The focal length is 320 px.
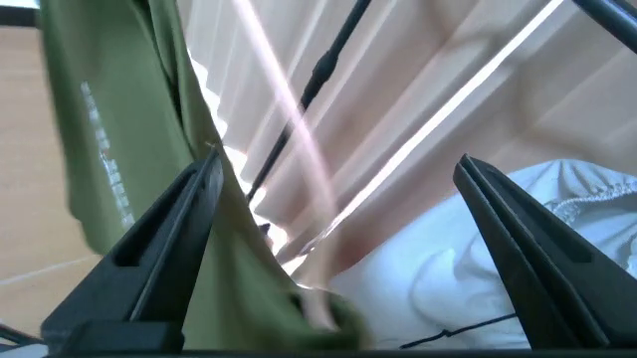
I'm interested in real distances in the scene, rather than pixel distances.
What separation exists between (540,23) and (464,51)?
106 mm

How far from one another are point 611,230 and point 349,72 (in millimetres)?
578

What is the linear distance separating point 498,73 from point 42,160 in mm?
1286

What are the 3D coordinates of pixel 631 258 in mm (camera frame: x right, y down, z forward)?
(266, 66, 268)

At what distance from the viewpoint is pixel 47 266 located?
34.49 inches

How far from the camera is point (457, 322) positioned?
1.208ft

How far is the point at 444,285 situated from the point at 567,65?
0.35m

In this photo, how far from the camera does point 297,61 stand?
89.6cm

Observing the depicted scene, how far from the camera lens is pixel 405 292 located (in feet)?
1.55

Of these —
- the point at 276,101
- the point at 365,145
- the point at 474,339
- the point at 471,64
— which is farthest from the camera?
the point at 276,101

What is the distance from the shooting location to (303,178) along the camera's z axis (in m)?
1.03

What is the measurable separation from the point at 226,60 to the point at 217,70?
0.09m

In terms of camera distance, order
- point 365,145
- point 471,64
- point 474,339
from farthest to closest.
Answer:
point 365,145 → point 471,64 → point 474,339

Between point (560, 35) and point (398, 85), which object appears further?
point (398, 85)

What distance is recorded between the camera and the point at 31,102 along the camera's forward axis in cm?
110.9

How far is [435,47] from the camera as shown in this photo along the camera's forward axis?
554mm

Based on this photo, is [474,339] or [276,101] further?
[276,101]

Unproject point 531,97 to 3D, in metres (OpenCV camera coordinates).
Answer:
(0.332, -0.126, 0.489)

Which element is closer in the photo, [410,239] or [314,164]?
[410,239]

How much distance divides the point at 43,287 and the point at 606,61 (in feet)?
4.14

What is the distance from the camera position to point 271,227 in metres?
1.28

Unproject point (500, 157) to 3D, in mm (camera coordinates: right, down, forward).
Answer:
(323, -38, 561)

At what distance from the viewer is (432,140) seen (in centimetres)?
60.1
